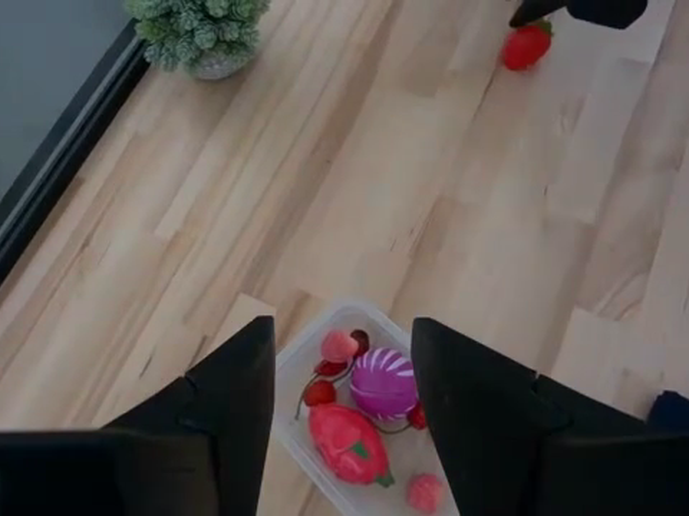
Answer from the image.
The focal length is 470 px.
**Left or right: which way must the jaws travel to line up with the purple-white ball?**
Right.

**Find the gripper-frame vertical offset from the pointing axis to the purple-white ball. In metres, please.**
0.152 m down.

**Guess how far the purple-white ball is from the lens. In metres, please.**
0.348 m.

